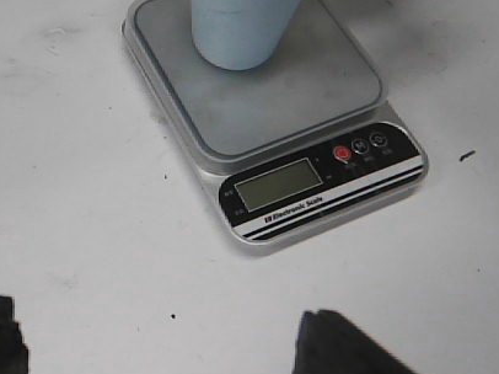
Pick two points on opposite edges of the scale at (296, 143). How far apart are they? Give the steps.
True size ≈ 14.5 cm
Opposite edges: (181, 146), (361, 49)
Size in pixels = sqrt((361 - 181)^2 + (146 - 49)^2) = 204 px
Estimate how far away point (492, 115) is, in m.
0.445
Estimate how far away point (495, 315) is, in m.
0.372
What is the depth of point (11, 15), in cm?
46.3
